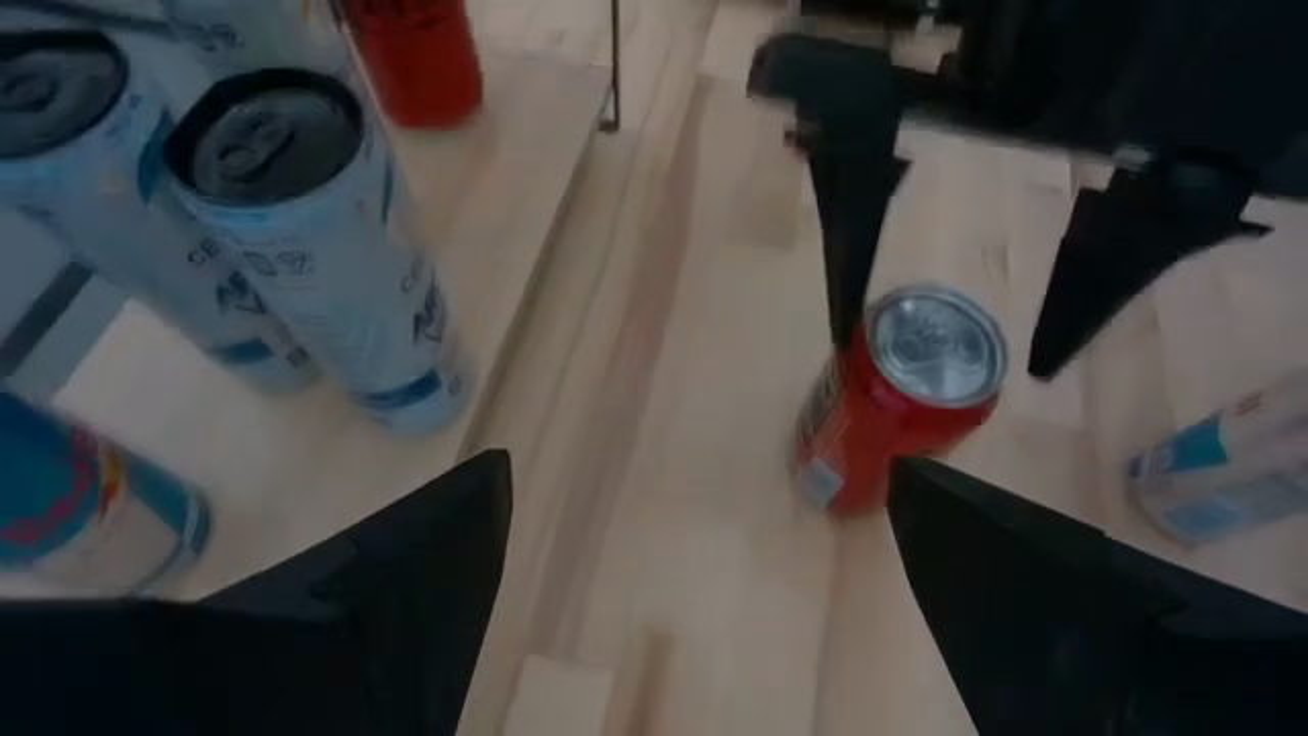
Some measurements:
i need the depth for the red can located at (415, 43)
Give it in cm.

Estimated at 34.8 centimeters.

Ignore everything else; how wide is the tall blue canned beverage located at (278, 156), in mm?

Probably around 52 millimeters.

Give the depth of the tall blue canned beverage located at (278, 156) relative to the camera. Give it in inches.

It's roughly 7.2 inches from the lens.

